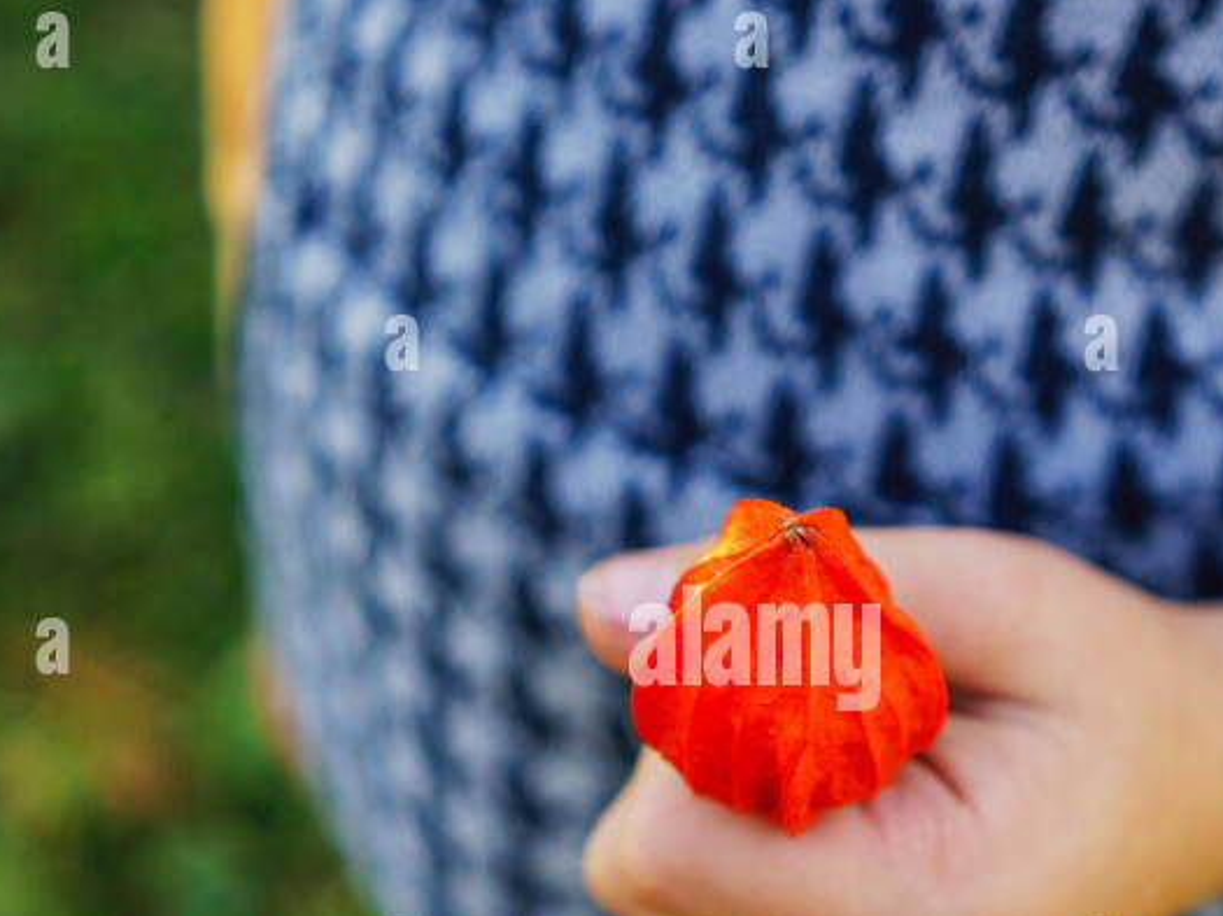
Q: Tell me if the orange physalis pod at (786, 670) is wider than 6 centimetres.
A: no
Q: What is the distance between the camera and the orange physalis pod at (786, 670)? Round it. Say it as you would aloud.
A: thirty-two centimetres
